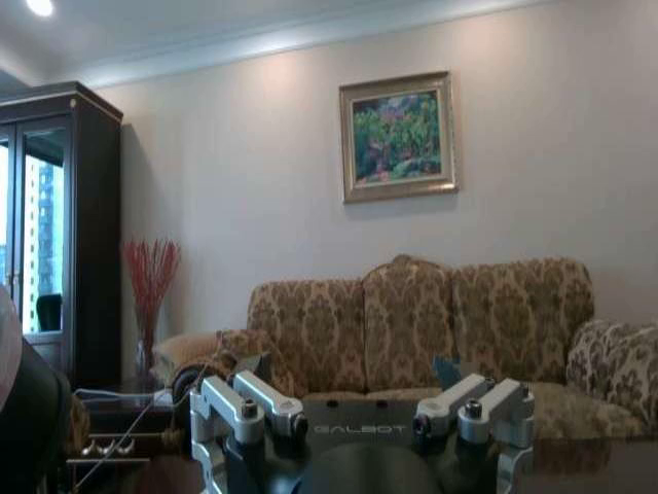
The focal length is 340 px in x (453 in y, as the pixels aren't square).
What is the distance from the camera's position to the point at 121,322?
2.53m

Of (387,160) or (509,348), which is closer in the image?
(509,348)

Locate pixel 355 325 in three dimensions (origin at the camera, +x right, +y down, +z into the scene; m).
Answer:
(0.129, 0.330, 1.984)

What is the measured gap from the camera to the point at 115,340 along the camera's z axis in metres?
2.47

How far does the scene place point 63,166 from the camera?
2266 mm

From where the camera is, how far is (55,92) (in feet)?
7.42

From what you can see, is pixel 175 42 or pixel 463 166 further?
pixel 175 42

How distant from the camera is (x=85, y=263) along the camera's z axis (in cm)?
225.1

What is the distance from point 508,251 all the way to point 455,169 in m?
0.53

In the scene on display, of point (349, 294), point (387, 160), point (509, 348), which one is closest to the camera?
point (509, 348)

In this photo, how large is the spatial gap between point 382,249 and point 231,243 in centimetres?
109.9

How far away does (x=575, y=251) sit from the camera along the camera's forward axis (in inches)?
82.17

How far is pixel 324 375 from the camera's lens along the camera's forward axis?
191.2cm

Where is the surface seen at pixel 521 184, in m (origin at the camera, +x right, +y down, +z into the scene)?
(1.234, -0.327, 2.187)

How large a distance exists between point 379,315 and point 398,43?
1497 mm

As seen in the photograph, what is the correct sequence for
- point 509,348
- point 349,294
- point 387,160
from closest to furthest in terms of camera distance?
1. point 509,348
2. point 349,294
3. point 387,160

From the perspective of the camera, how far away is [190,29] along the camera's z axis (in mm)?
2538

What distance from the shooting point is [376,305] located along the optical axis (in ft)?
6.59

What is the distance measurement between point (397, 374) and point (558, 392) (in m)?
0.75

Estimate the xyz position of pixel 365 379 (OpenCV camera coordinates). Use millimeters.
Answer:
(181, 542, 1892)

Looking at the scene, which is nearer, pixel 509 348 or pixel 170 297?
pixel 509 348

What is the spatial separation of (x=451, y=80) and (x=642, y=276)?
1.48 metres

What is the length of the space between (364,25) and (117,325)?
8.194 ft
